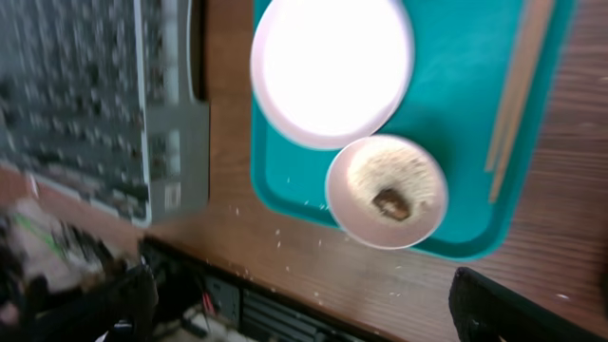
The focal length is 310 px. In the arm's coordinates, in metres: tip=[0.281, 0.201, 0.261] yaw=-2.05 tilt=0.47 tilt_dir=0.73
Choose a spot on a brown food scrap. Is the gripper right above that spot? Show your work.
Brown food scrap: pixel (389, 202)
Where the gripper would land: (408, 146)
Offset right in the image ~ -0.013 m
Offset up in the image ~ -0.063 m
Image right, in the arm's axes = (cos(yaw), sin(yaw)) = (cos(-2.05), sin(-2.05)) = (-0.461, -0.887)
Image up, in the arm's axes = (-sin(yaw), cos(yaw)) = (0.887, -0.461)
Move = offset right * image right + offset up * image up = -0.013 * (-0.461, -0.887) + (-0.063) * (0.887, -0.461) = (-0.050, 0.041) m
Goal = tip + move = (0.281, 0.201) + (-0.050, 0.041) = (0.231, 0.242) m
Distance to move = sqrt((-0.050)**2 + 0.041**2) = 0.065 m
Lined up (within 0.02 m)? 0.065 >= 0.02, so no
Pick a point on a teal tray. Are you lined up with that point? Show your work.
Teal tray: pixel (444, 117)
Where the gripper would land: (408, 146)
Offset right in the image ~ 0.029 m
Offset up in the image ~ 0.027 m
Image right, in the arm's axes = (cos(yaw), sin(yaw)) = (cos(-2.05), sin(-2.05)) = (-0.461, -0.887)
Image up, in the arm's axes = (-sin(yaw), cos(yaw)) = (0.887, -0.461)
Move = offset right * image right + offset up * image up = 0.029 * (-0.461, -0.887) + 0.027 * (0.887, -0.461) = (0.011, -0.038) m
Goal = tip + move = (0.281, 0.201) + (0.011, -0.038) = (0.292, 0.163) m
Distance to move = sqrt(0.011**2 + (-0.038)**2) = 0.040 m
Lined up (within 0.02 m)? 0.040 >= 0.02, so no
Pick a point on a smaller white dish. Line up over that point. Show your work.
Smaller white dish: pixel (385, 234)
Where the gripper would land: (408, 146)
Offset right in the image ~ -0.016 m
Offset up in the image ~ -0.101 m
Image right, in the arm's axes = (cos(yaw), sin(yaw)) = (cos(-2.05), sin(-2.05)) = (-0.461, -0.887)
Image up, in the arm's axes = (-sin(yaw), cos(yaw)) = (0.887, -0.461)
Move = offset right * image right + offset up * image up = -0.016 * (-0.461, -0.887) + (-0.101) * (0.887, -0.461) = (-0.082, 0.061) m
Goal = tip + move = (0.281, 0.201) + (-0.082, 0.061) = (0.199, 0.262) m
Distance to move = sqrt((-0.082)**2 + 0.061**2) = 0.102 m
Lined up before the move (within 0.02 m)? 0.102 >= 0.02, so no
